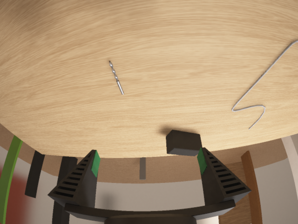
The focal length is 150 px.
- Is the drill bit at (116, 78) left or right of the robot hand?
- My answer: left.
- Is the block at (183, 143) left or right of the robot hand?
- My answer: right.
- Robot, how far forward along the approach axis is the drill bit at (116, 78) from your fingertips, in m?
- The drill bit at (116, 78) is 0.115 meters ahead.
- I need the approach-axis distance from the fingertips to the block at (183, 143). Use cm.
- That'd be 12.5 centimeters.
